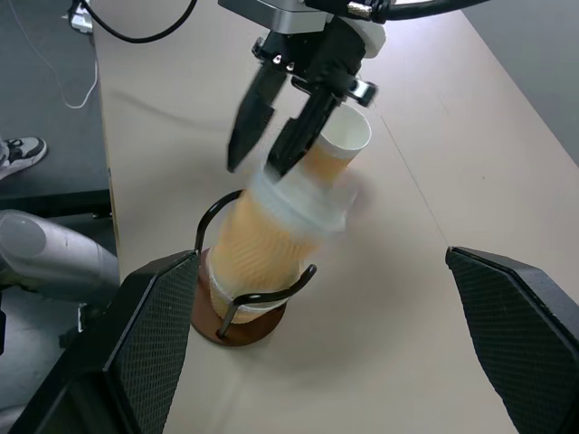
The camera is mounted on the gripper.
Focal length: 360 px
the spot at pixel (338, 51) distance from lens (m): 0.208
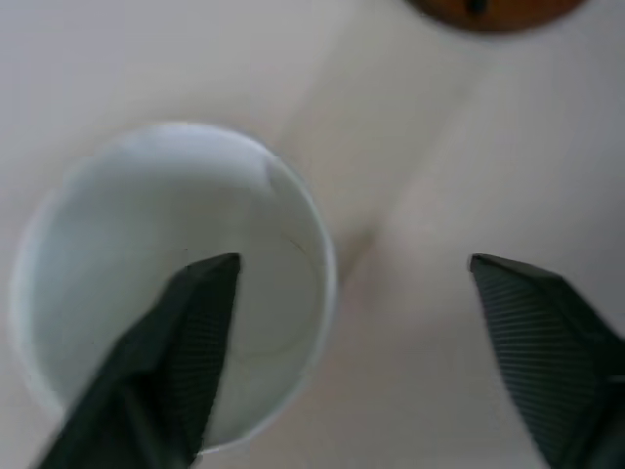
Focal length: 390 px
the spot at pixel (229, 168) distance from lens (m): 0.114
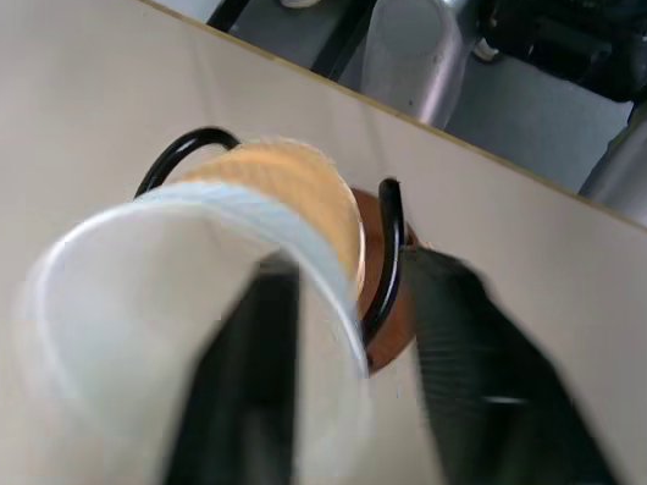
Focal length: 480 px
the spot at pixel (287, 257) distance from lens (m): 0.094
